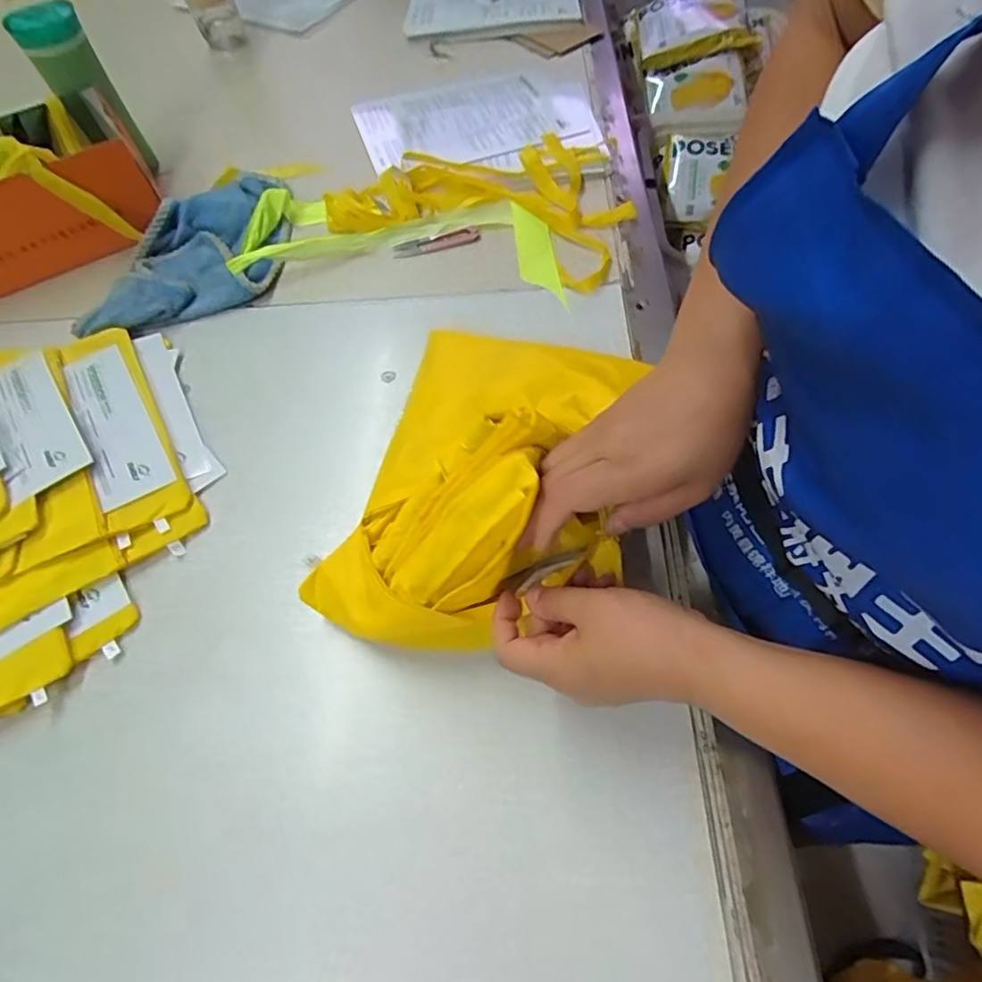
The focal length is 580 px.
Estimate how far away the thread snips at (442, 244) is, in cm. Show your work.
Endpoints: (393, 255), (480, 233)
Actual size ≈ 10.9 cm
Size in pixels = √((480 − 393)² + (255 − 233)²) = 90 px
Depth = focal length × actual size / size in pixels = 580 × 10.9 / 90 = 70.2 cm
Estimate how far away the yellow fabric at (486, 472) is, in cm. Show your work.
Endpoints: (304, 580), (622, 578)
Actual size ≈ 22.8 cm
Size in pixels = √((622 − 304)² + (580 − 578)²) = 318 px
Depth = focal length × actual size / size in pixels = 580 × 22.8 / 318 = 41.6 cm
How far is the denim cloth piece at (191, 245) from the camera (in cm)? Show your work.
Endpoints: (74, 334), (282, 263)
Actual size ≈ 26.3 cm
Size in pixels = √((282 − 74)² + (334 − 263)²) = 220 px
Depth = focal length × actual size / size in pixels = 580 × 26.3 / 220 = 69.3 cm
